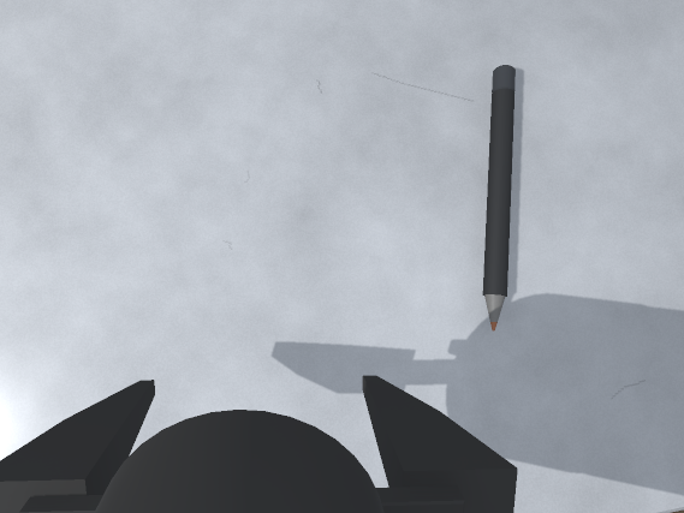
12 cm: is the pen at (x=499, y=191) farther than that from the camera? (Y/N)
Answer:
Y
Distance, the surface at (x=314, y=173) to the pen at (x=499, y=191)? Roughly is fine.
Answer:
8 cm
How far away does the surface at (x=426, y=106) sit from the point where this was shot? Roughly is fine.
Answer:
25 cm
The surface at (x=563, y=41) is less than 70 cm from camera, true? (Y/N)
Answer:
Y
Quick one: depth of the surface at (x=501, y=296)? Roughly is fine.
Answer:
23 cm
How far is the surface at (x=314, y=173) from where the picture was taken? Roughly is fine.
Answer:
24 cm
How far is the surface at (x=84, y=51) from where the picture was taken? Roughly is fine.
Answer:
24 cm
Estimate the distance between the camera and the surface at (x=528, y=316). Roughly is fine.
Answer:
24 cm
